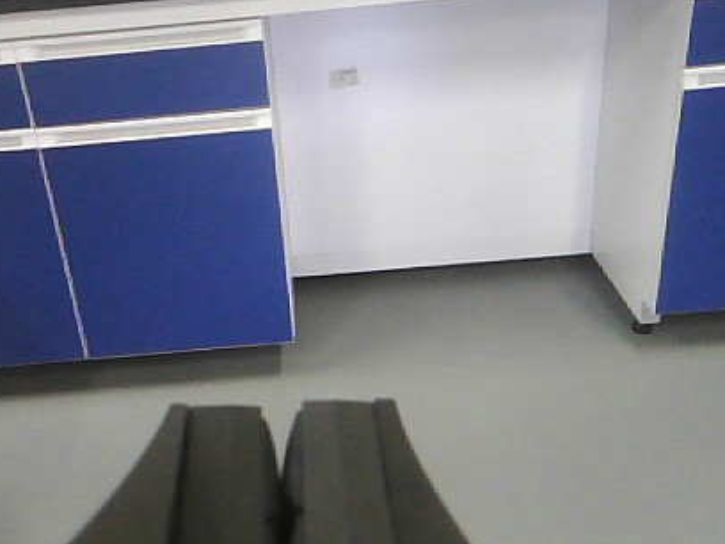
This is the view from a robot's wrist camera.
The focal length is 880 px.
If I'm looking through this camera, how far away is the spot at pixel (507, 11)? (in centimetres)
about 170 cm
Do you think the spot at pixel (388, 178) or the spot at pixel (484, 409) is closer to the camera?
the spot at pixel (484, 409)
Camera distance of the spot at pixel (70, 8)? (in centimetres)
about 127 cm
